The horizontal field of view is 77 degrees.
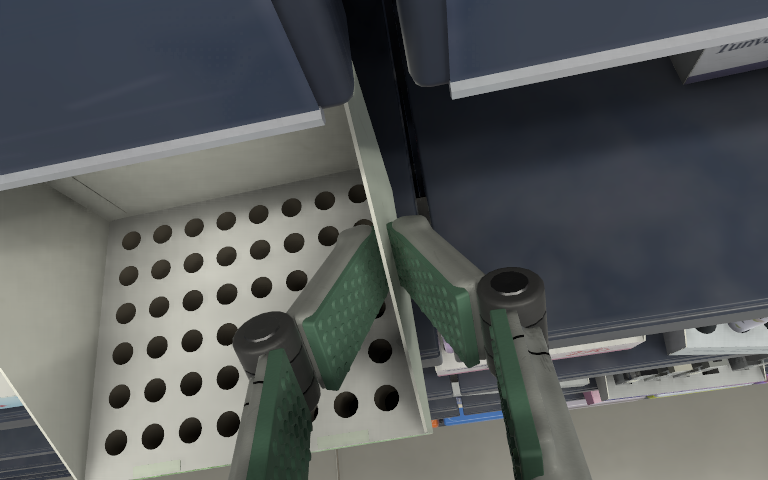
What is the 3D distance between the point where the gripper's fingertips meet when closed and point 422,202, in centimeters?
18.3

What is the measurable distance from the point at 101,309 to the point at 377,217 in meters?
0.137

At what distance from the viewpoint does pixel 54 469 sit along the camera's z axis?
32.60 inches

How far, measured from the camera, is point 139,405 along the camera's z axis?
7.11 inches

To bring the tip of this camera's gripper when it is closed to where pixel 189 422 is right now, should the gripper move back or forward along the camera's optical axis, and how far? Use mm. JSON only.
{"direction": "forward", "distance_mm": 22}

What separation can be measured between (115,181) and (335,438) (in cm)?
12.9

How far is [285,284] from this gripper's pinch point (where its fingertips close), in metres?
0.052

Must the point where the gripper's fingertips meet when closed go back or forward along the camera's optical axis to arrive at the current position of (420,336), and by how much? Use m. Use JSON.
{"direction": "forward", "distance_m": 0.056}

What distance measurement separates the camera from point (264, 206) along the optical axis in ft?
0.676

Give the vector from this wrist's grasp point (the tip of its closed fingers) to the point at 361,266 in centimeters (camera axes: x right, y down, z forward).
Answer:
(-0.9, 0.0, -1.3)

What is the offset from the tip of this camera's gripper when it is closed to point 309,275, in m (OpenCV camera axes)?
(-0.031, 0.006, 0.031)

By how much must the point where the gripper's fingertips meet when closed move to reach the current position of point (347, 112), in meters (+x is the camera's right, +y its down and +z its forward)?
(-0.011, -0.039, -0.041)

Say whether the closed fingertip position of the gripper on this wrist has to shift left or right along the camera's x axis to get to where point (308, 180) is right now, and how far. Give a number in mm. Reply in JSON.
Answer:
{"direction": "left", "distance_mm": 34}

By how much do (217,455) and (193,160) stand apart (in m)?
0.108

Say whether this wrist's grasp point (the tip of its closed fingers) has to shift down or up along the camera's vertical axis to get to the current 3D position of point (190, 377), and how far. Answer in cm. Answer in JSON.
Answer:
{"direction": "down", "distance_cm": 4.5}

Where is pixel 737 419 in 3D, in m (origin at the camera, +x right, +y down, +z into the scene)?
(0.856, 0.435, 1.167)

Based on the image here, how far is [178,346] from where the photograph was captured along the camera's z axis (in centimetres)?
18.7

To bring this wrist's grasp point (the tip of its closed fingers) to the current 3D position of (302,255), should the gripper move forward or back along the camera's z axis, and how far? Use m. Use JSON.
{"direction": "forward", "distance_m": 0.035}

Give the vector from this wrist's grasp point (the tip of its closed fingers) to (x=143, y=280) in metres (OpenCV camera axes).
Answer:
(-0.102, 0.009, 0.043)

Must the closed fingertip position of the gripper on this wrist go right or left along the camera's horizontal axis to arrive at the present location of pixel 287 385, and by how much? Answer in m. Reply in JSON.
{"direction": "left", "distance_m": 0.023}
